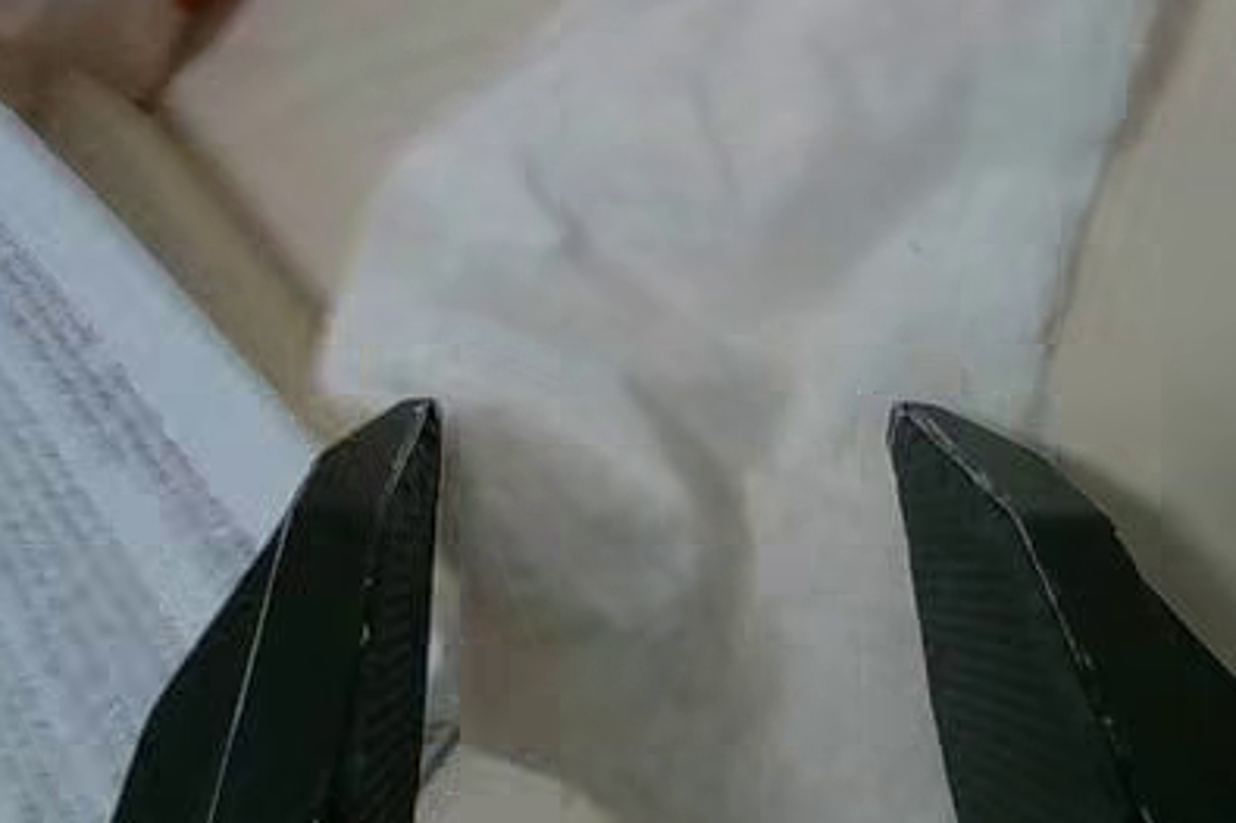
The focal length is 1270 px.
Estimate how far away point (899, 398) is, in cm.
11.5
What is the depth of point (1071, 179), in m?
0.117
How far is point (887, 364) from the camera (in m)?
0.116
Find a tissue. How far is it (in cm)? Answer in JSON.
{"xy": [780, 392], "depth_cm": 11.8}
